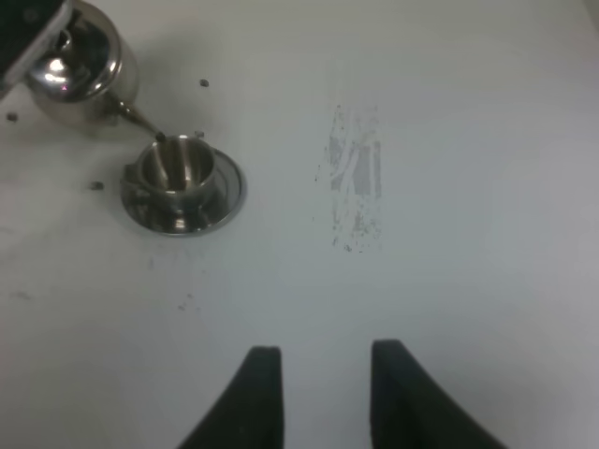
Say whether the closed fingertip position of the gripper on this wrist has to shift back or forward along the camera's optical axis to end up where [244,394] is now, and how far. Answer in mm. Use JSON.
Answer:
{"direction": "back", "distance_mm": 26}

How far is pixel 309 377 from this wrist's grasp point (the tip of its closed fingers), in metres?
0.264

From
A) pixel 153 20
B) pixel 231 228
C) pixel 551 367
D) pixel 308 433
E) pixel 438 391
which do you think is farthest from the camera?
pixel 153 20

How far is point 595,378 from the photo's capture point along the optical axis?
387mm

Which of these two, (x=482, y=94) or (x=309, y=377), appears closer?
(x=309, y=377)

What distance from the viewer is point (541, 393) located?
14.88 inches

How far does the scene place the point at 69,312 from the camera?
0.391 meters

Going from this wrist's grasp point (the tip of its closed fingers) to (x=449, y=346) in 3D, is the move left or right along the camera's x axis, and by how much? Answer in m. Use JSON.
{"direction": "right", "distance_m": 0.101}

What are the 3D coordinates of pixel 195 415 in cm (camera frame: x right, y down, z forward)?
(-6.4, 11.7, 35.5)

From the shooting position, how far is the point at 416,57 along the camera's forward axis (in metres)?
0.586

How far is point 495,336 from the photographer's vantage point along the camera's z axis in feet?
1.316

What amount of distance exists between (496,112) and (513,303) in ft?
0.685

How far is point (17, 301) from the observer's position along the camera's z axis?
1.291 feet

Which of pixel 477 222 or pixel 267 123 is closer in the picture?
pixel 477 222

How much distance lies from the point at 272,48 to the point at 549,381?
0.401 meters

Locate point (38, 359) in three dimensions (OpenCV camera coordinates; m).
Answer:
(-0.168, 0.085, 0.370)

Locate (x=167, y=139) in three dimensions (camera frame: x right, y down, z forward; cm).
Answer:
(-10.1, -6.8, 43.6)

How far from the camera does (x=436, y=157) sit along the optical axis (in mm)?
503

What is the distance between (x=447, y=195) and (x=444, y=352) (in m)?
0.145

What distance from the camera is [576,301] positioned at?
42.2 cm

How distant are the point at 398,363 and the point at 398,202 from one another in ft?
1.224

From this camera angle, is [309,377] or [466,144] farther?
[466,144]

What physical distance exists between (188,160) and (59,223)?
0.109m

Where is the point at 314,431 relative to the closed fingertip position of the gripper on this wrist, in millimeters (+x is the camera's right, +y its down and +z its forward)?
(6, 96, 234)

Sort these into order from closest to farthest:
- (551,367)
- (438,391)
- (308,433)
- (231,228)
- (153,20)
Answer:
(438,391)
(308,433)
(551,367)
(231,228)
(153,20)

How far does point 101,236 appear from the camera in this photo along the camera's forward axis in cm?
43.1

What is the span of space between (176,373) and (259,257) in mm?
106
